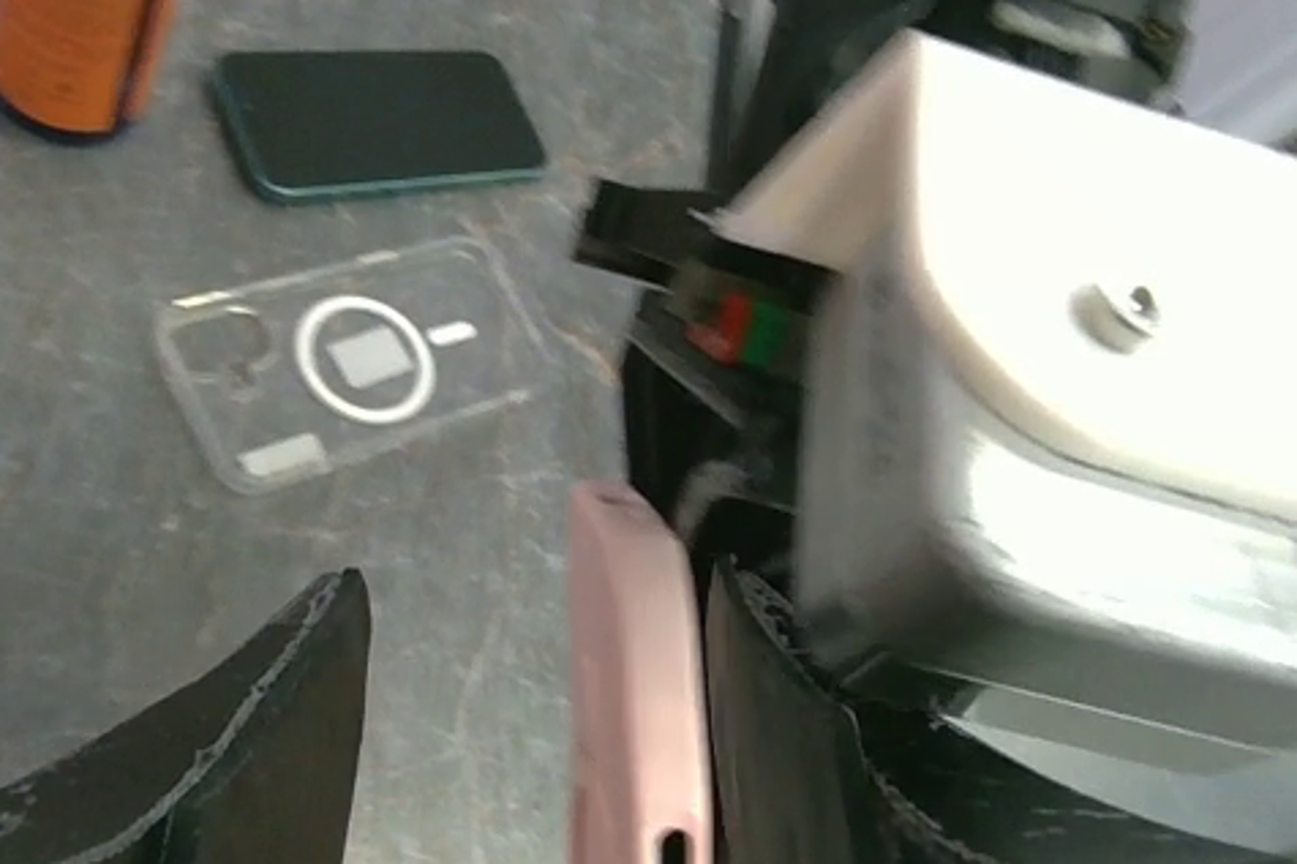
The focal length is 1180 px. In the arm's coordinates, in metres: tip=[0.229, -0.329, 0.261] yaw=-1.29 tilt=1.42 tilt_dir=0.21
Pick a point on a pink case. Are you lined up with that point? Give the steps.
Pink case: at (636, 690)
Spot straight below the gripper: (538, 594)
Gap right in the image ≈ 0.025 m
Gap up in the image ≈ -0.003 m
Image right, in the arm's axes = (cos(yaw), sin(yaw)) = (cos(-1.29), sin(-1.29)) = (0.277, -0.961)
Image up, in the arm's axes = (-sin(yaw), cos(yaw)) = (0.961, 0.277)
Move = gap right × image right + gap up × image up = 0.025 × (0.277, -0.961) + (-0.003) × (0.961, 0.277) = (0.004, -0.025) m
New position = tip + move = (0.229, -0.329) + (0.004, -0.025) = (0.233, -0.354) m
Distance to move = √(0.004² + (-0.025)²) = 0.025 m
Lined up (within 0.02 m)? 0.025 ≥ 0.02, so no
